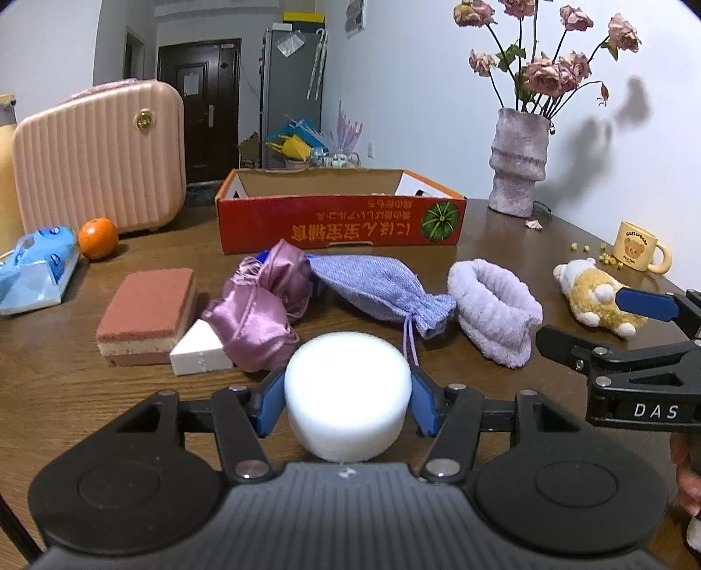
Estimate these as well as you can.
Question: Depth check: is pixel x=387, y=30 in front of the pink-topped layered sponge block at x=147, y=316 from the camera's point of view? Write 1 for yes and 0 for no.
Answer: 0

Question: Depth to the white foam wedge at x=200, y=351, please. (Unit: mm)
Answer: About 202 millimetres.

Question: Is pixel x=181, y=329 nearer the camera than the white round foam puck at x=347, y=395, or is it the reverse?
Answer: Going with the white round foam puck at x=347, y=395.

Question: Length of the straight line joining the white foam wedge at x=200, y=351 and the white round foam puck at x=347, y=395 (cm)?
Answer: Looks like 13.0 centimetres.

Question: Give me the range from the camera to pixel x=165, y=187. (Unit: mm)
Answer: Close to 415 millimetres.

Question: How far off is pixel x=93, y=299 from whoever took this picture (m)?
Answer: I'd say 0.276 metres.

